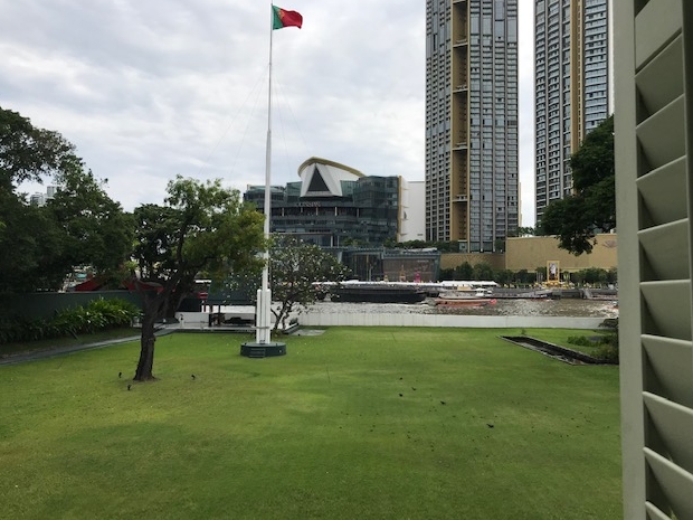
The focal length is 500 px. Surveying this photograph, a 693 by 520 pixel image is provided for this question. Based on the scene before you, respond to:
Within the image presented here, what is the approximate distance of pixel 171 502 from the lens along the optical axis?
484 centimetres

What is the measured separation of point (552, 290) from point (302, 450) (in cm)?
7137

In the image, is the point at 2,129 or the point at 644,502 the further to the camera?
the point at 2,129

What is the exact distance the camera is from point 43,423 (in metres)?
7.71

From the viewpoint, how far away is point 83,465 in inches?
230

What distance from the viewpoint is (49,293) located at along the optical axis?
2051 cm

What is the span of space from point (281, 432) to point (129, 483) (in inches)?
90.4

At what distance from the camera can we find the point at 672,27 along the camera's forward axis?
55.1 inches

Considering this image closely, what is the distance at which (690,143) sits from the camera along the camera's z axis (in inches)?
47.8

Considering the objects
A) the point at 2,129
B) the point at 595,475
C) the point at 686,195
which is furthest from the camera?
the point at 2,129

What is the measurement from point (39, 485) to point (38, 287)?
56.1 feet

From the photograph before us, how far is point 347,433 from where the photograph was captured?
7.08 m

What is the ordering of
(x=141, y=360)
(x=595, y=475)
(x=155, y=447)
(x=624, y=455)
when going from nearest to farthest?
(x=624, y=455) < (x=595, y=475) < (x=155, y=447) < (x=141, y=360)

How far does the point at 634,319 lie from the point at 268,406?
7850 mm

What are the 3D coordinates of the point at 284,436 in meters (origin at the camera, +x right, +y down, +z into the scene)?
(-0.86, 2.44, 6.92)

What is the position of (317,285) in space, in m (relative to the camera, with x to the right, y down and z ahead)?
(-1.43, 1.29, 25.10)

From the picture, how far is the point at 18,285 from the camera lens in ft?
58.0

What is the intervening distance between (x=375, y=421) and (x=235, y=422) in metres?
2.16

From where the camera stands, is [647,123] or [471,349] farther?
[471,349]

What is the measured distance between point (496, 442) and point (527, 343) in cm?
1302

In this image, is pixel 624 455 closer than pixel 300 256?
Yes

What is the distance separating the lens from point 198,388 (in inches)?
407

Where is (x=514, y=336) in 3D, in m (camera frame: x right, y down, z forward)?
(6.97, 3.15, 20.67)
